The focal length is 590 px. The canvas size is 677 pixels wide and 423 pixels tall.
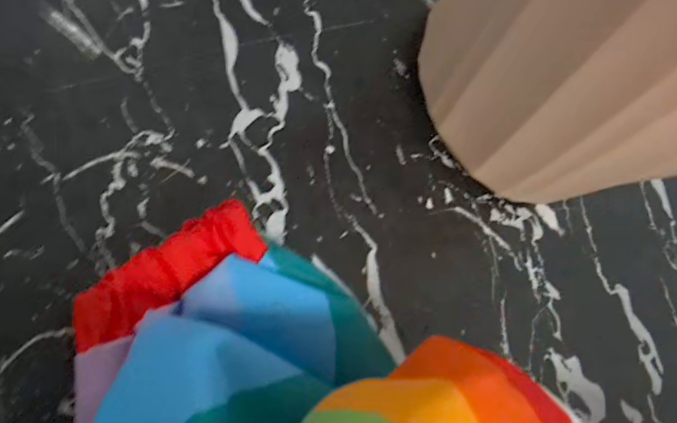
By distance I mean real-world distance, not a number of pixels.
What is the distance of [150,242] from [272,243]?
49 millimetres

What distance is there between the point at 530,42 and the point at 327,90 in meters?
0.073

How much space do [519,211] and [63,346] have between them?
223mm

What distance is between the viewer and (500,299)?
11.58 inches

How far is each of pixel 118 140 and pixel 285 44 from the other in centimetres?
9.0

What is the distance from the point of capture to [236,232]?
0.658 feet

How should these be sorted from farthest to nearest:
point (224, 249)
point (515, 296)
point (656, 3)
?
point (515, 296) → point (656, 3) → point (224, 249)

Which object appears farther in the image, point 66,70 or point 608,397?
point 608,397

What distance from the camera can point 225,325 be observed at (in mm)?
181

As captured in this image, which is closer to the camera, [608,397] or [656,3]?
[656,3]

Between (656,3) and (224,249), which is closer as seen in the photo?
(224,249)

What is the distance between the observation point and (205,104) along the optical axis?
0.237 m

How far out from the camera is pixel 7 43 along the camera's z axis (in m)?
0.197

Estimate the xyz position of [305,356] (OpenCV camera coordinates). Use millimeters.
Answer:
(-11, 44, 195)

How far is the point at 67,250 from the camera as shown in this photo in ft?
0.612

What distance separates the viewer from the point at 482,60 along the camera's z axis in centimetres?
27.0

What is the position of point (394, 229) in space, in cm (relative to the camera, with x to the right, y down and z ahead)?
(2.1, 0.8, 27.3)

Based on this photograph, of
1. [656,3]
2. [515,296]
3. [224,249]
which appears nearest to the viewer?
[224,249]

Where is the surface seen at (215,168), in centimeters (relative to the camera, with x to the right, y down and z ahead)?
(-4.8, -1.6, 23.1)

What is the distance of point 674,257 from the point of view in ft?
1.215

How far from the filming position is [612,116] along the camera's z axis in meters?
0.244

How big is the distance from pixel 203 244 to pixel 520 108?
0.441 feet

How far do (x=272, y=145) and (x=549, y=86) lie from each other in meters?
0.097
